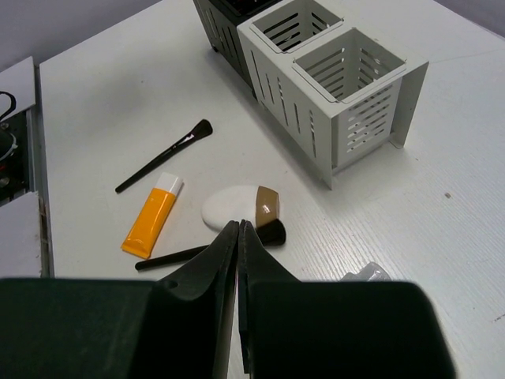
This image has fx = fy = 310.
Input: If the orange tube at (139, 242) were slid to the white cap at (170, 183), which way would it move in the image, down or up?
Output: up
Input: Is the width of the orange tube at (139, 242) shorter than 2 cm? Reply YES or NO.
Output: NO
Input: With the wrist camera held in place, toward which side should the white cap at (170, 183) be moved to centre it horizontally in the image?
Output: right
